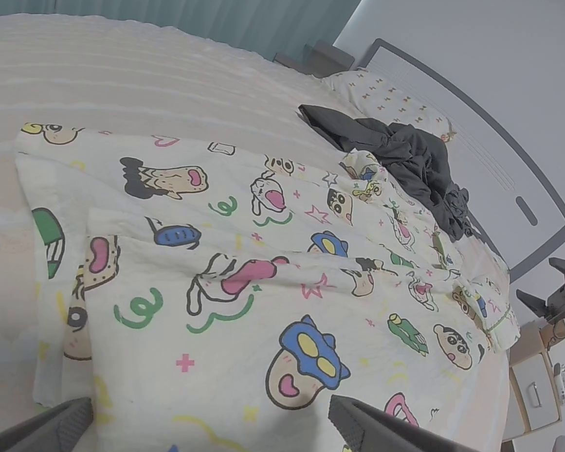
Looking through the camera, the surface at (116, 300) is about 0.083 m away.
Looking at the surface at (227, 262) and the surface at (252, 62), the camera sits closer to the surface at (227, 262).
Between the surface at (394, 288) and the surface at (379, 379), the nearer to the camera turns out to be the surface at (379, 379).
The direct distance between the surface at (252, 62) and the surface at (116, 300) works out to 0.990 m.
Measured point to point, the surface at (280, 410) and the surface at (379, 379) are 0.077 m apart.
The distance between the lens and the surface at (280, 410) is 0.087 m.
